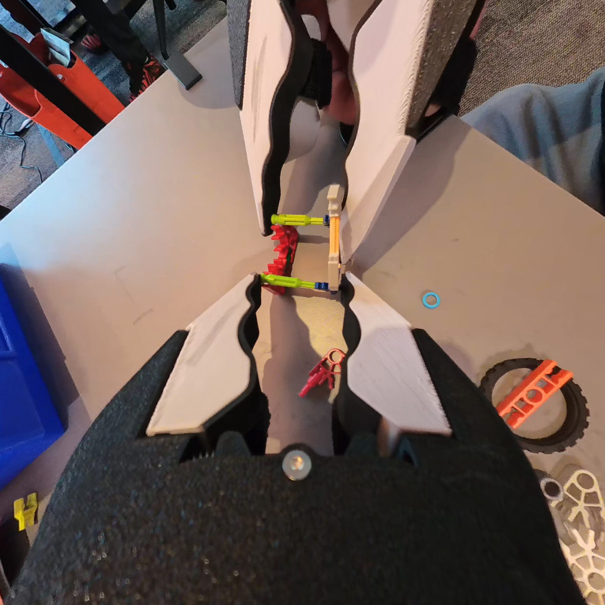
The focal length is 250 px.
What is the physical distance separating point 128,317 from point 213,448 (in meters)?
0.174

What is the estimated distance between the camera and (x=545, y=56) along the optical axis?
91.0 cm

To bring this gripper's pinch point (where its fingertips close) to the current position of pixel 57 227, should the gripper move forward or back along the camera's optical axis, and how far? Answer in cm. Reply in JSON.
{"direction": "forward", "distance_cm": 7.9}

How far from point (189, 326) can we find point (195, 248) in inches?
2.38

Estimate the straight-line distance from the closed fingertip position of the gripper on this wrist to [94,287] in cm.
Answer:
18.0

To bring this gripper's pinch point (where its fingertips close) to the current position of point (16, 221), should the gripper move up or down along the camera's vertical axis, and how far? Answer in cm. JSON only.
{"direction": "up", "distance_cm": 6.2}

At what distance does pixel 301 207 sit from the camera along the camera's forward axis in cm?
18.3

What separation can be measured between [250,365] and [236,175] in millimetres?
175

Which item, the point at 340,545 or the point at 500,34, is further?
the point at 500,34

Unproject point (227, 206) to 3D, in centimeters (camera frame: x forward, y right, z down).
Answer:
(19.7, -5.8, -7.5)

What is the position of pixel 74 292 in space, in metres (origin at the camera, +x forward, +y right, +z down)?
(0.212, -0.190, -0.008)

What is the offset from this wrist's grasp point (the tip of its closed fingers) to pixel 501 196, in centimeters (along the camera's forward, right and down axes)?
(0.4, 12.1, -4.9)

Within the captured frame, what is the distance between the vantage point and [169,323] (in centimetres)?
18.7

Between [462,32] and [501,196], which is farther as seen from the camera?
[501,196]

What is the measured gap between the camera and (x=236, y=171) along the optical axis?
201 millimetres

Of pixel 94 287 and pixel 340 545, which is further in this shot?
pixel 94 287

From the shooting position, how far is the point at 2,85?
1.125 metres

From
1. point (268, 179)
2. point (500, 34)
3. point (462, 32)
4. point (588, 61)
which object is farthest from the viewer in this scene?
point (500, 34)

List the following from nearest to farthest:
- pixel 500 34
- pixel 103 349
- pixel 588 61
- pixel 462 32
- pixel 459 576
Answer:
pixel 459 576
pixel 462 32
pixel 103 349
pixel 588 61
pixel 500 34

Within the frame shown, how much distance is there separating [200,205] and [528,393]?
0.244 meters

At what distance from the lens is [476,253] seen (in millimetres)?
152

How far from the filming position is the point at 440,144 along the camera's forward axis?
17.0 centimetres

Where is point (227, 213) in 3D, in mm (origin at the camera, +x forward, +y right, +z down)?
(195, -58, -68)

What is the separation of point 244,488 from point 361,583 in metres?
0.023

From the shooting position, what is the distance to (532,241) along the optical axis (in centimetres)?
14.7

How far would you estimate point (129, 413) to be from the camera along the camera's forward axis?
0.065 metres

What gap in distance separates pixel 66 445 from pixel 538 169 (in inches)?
20.89
